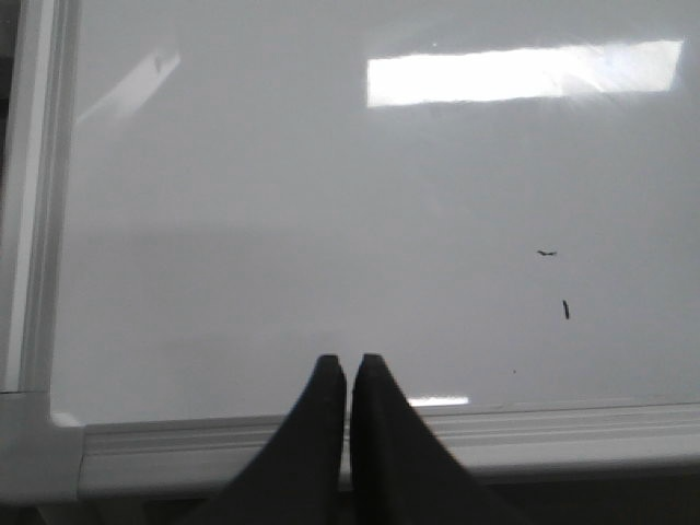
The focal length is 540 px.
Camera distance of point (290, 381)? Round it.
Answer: Approximately 0.20 meters.
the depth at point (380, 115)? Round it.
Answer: Its depth is about 0.23 meters.
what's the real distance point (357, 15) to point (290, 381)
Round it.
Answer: Estimated: 0.16 meters.
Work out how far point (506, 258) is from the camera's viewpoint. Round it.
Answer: 0.21 meters.
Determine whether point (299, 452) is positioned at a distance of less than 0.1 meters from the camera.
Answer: Yes
